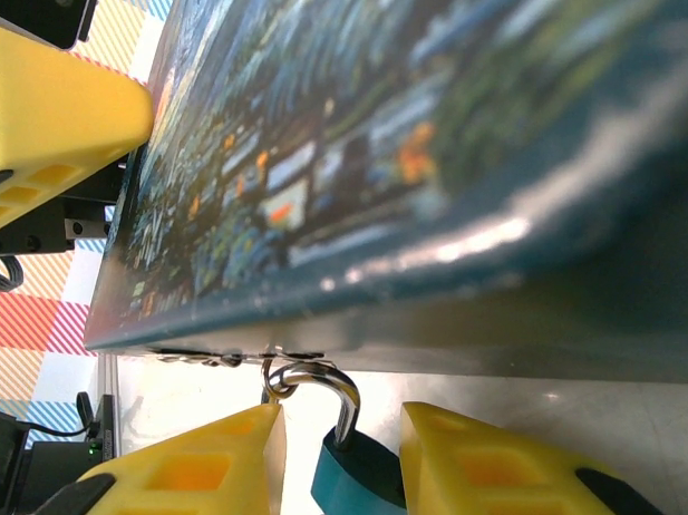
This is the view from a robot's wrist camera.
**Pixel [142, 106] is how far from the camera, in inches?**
4.5 inches

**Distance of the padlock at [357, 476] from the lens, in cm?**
9.5 centimeters

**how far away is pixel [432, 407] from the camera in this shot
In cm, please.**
8.6 centimeters

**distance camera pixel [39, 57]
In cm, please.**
10.2 centimeters

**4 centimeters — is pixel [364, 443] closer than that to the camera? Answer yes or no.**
No

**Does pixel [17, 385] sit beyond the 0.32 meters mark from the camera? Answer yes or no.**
Yes

